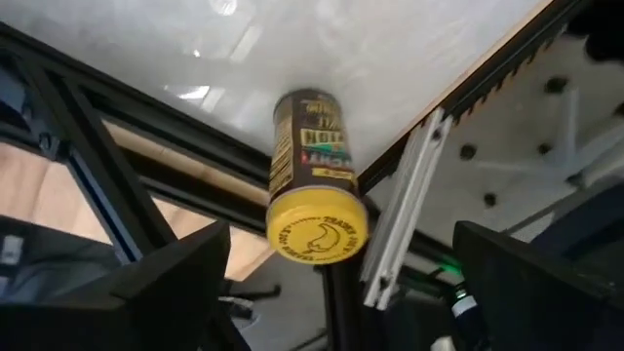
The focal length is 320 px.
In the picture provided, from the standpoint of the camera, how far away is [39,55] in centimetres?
17.8

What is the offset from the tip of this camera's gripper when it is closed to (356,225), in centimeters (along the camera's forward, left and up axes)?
(3.6, -0.9, -0.3)

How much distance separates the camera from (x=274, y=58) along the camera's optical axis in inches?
7.87

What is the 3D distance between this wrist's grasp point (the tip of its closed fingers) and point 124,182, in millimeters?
121

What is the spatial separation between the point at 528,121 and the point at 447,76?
1275 millimetres

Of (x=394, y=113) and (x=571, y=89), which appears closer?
(x=394, y=113)

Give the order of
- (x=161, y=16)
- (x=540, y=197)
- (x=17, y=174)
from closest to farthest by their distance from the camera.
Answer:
(x=161, y=16) < (x=17, y=174) < (x=540, y=197)

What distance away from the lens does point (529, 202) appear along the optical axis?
1584mm

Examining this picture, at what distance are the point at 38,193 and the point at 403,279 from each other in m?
0.371

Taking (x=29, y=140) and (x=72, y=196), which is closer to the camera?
(x=29, y=140)

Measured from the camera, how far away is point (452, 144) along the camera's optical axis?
1.304 metres

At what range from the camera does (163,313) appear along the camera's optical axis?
0.068m

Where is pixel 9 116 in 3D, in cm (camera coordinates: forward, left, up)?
(19.7, 19.2, 3.9)

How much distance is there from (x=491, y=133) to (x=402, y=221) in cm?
124.8

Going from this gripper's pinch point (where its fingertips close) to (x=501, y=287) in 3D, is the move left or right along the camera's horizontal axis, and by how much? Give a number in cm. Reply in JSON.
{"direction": "right", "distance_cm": 3.9}

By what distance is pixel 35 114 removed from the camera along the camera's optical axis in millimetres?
162

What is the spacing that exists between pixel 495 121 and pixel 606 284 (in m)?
1.360

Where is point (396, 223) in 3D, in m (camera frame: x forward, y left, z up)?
(0.225, -0.058, -0.032)

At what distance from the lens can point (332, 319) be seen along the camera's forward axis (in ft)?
0.675

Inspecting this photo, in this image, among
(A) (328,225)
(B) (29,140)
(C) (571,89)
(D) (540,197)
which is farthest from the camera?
(D) (540,197)

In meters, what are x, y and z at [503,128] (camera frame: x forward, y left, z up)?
(1.254, -0.755, 0.202)

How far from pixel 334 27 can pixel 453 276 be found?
318 mm

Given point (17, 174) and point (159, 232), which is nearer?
point (159, 232)

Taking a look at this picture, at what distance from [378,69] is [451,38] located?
1.90 inches

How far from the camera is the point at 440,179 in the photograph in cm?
144.8

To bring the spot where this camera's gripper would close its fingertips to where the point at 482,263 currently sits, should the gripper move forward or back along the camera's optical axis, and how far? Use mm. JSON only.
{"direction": "back", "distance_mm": 20}

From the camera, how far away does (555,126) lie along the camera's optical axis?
125.8cm
